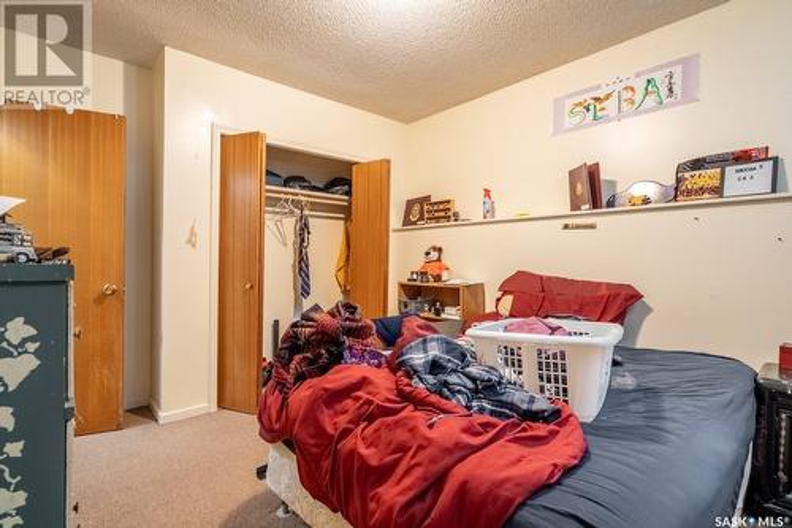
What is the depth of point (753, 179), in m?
1.972
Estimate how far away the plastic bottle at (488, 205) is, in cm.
327.4
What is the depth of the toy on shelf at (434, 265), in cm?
348.4
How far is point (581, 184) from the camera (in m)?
2.643
